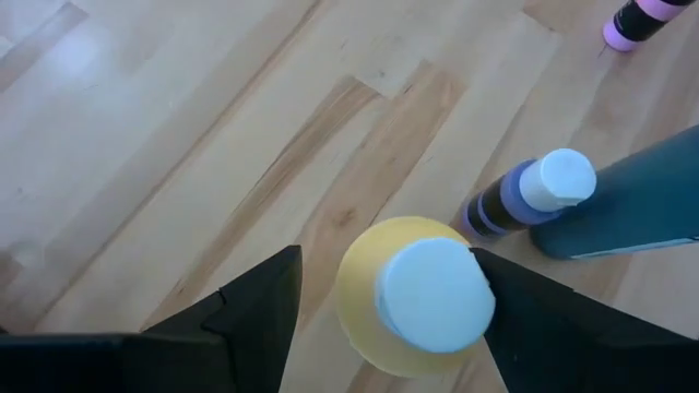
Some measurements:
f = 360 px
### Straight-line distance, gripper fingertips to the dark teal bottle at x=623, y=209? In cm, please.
14.4 centimetres

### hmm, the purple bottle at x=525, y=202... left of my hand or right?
Right

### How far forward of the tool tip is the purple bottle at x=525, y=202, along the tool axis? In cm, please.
7.1 centimetres

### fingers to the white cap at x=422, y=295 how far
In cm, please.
2.6 centimetres

